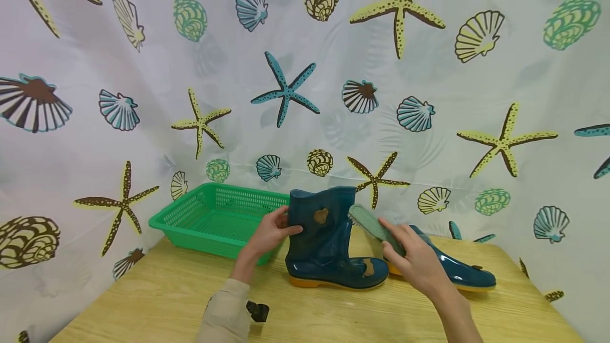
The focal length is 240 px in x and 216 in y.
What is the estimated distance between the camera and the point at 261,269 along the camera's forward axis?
2.001 ft

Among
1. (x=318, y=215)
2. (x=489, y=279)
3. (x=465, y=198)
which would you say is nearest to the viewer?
(x=318, y=215)

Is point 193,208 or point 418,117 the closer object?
point 418,117

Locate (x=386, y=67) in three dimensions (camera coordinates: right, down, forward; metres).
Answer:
(0.201, -0.278, 0.581)

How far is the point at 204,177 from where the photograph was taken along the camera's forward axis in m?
0.787

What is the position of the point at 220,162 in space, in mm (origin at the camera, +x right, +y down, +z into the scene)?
(-276, -32, 792)

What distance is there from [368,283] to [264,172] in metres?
0.471

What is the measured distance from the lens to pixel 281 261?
629 millimetres

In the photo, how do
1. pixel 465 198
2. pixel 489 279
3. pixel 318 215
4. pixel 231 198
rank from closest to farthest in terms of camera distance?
pixel 318 215
pixel 489 279
pixel 465 198
pixel 231 198

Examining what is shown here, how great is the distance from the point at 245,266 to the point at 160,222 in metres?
0.332

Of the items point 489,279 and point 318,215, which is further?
point 489,279

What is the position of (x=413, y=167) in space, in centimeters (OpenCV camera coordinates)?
(31.5, -1.1, 68.6)

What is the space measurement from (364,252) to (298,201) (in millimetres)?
348

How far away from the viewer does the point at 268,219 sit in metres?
0.496

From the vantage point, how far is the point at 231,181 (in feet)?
2.735

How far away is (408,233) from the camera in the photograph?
410mm

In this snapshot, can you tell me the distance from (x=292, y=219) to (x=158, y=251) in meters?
0.419

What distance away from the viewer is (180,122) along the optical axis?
0.645 meters

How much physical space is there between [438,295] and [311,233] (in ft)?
0.850

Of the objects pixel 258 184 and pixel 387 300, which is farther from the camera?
pixel 258 184

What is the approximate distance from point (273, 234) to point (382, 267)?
0.933 feet

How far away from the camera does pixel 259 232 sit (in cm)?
47.6

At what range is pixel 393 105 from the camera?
61.8cm
